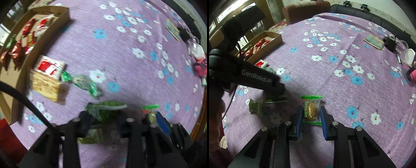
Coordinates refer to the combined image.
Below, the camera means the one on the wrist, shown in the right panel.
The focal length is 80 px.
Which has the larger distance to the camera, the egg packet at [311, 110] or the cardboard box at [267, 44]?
the cardboard box
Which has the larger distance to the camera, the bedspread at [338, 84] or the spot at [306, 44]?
the spot at [306, 44]
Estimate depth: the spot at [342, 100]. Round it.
~13cm
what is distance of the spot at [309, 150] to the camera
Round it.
~10cm
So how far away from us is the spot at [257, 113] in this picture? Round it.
~12cm
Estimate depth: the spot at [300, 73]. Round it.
~17cm
